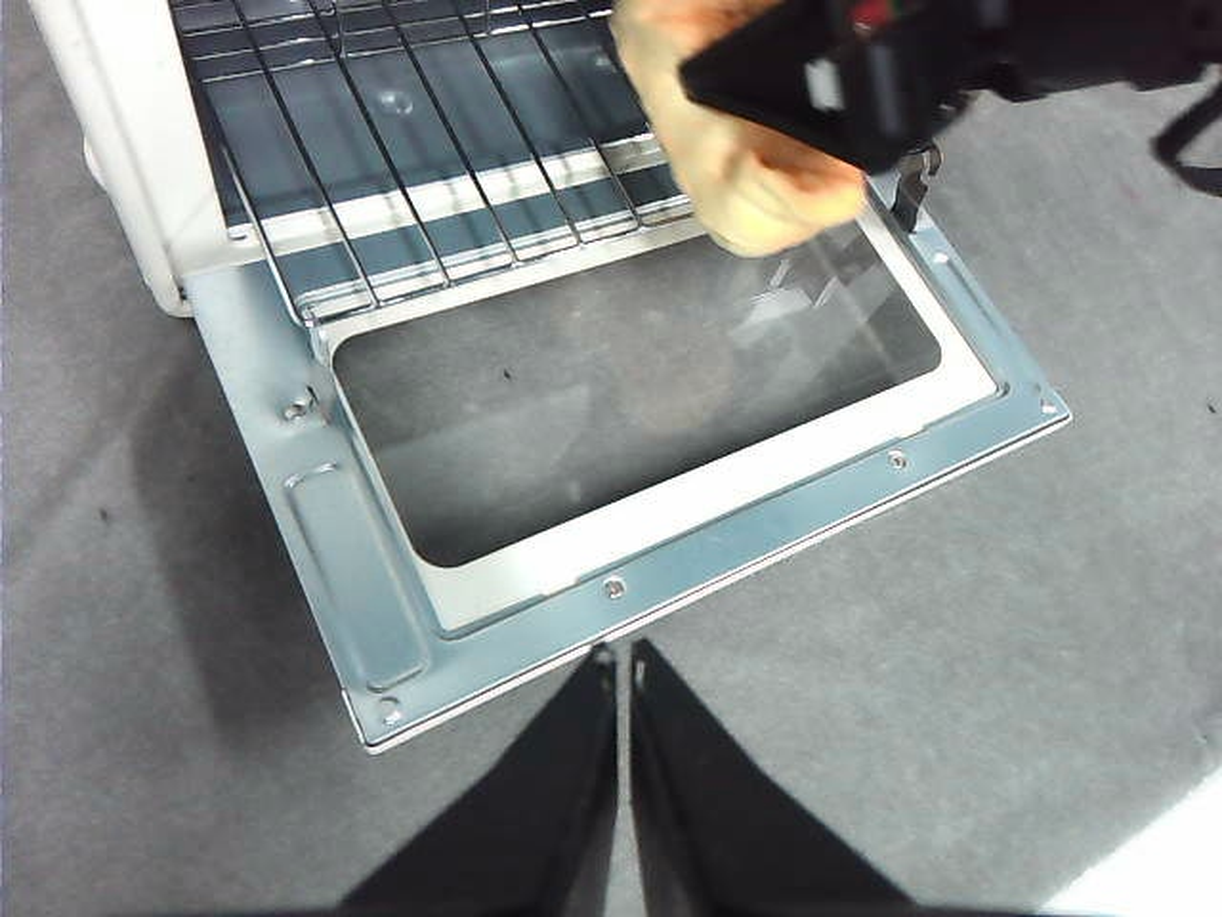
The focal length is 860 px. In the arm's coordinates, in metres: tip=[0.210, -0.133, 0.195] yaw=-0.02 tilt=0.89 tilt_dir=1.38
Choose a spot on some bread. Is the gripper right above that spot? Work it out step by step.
Bread: pixel (736, 161)
Where the gripper would land: (516, 800)
Error right in the image ≈ 0.047 m
Error up in the image ≈ 0.176 m
Image right, in the arm's axes = (cos(yaw), sin(yaw)) = (cos(-0.02), sin(-0.02)) = (1.000, -0.020)
Image up, in the arm's axes = (-sin(yaw), cos(yaw)) = (0.020, 1.000)
Move = error right × image right + error up × image up = 0.047 × (1.000, -0.020) + 0.176 × (0.020, 1.000) = (0.051, 0.175) m
Target = tip + move = (0.210, -0.133) + (0.051, 0.175) = (0.261, 0.042) m
Distance to move = √(0.051² + 0.175²) = 0.182 m
Lined up (within 0.02 m)? 0.182 ≥ 0.02, so no
